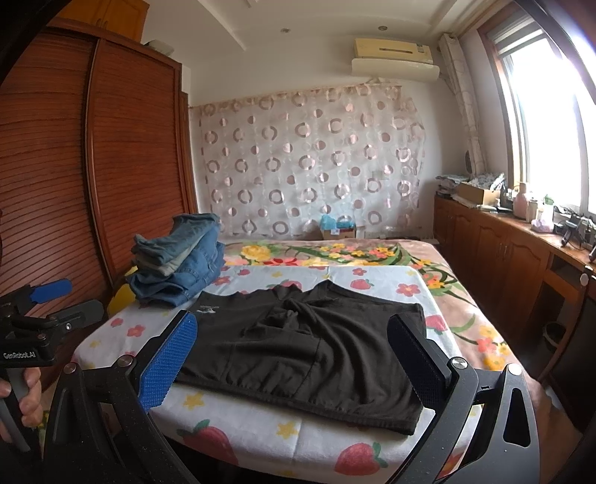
Operator: Distance, point 421,104 to point 357,336? [mm] Reply in plain English.
Robot: Going straight from point 421,104 to point 357,336 covers 2383 mm.
Operator: Point 458,322 is less than 300 mm from camera, true?
Robot: No
Operator: Estimate depth: point 306,414. [mm] Reply in plain English.
Robot: Point 306,414 is at a depth of 212 mm.
Operator: I need to know which is nearer the camera, point 357,336 or point 421,104. Reply in plain English.
Robot: Of point 421,104 and point 357,336, the one nearer the lens is point 357,336.
